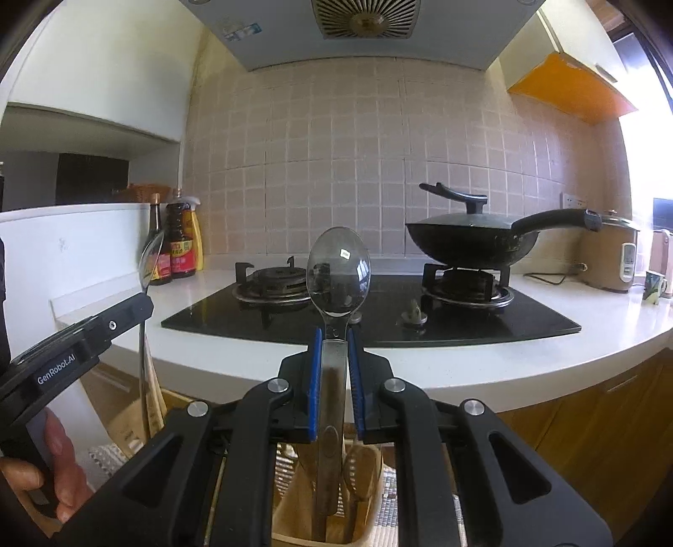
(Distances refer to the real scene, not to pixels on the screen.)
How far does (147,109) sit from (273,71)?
467 millimetres

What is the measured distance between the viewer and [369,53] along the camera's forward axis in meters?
0.645

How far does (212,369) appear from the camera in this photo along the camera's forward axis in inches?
10.22

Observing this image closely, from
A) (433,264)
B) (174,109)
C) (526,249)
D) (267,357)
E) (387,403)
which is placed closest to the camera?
(387,403)

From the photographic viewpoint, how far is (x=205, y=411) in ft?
0.211

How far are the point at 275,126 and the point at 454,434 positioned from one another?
91.4cm

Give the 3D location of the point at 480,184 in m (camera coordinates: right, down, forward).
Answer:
(0.476, -0.295, 0.721)

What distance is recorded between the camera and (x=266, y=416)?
65mm

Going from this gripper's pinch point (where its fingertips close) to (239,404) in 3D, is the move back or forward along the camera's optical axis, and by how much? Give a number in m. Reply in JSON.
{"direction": "back", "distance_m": 0.061}

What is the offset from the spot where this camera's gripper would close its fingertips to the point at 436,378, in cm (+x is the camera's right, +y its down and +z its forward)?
(10.7, 7.4, 11.6)

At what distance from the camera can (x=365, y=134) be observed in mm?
733

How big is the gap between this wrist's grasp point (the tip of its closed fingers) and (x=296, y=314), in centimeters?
31.8

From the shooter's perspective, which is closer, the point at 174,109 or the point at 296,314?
the point at 296,314

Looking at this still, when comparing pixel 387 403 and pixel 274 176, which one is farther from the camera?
pixel 274 176

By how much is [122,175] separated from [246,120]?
63.9 centimetres

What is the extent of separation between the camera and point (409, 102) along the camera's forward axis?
2.265 feet

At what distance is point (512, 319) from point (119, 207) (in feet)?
3.225

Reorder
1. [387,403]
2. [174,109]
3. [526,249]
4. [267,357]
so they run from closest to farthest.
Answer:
[387,403]
[267,357]
[526,249]
[174,109]

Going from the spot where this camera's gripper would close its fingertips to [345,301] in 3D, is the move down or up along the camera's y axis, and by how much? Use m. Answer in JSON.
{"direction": "up", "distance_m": 0.023}

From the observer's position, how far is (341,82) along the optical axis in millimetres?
698

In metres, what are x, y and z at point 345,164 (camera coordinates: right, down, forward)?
(0.030, -0.342, 0.761)

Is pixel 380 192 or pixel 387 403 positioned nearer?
pixel 387 403

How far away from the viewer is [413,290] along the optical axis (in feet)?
1.845

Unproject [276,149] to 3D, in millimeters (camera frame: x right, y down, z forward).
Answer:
(-195, -413, 771)

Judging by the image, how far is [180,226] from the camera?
28.03 inches

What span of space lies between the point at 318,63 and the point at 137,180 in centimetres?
86.9

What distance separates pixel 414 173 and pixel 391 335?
1.942 feet
